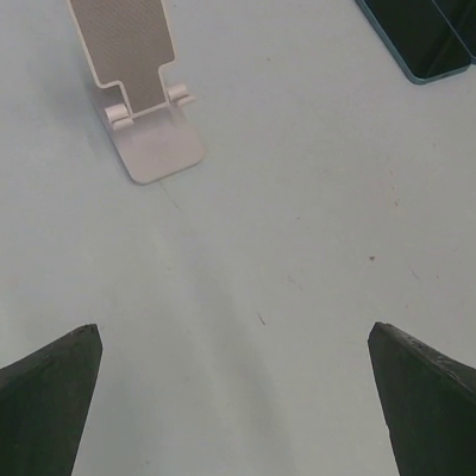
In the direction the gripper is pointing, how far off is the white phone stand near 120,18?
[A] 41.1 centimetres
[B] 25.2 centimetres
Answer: [B]
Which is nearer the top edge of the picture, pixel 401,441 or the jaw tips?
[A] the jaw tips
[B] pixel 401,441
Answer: [A]
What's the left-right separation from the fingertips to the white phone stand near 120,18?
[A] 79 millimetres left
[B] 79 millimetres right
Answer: [A]
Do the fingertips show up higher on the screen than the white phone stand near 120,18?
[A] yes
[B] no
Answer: [B]
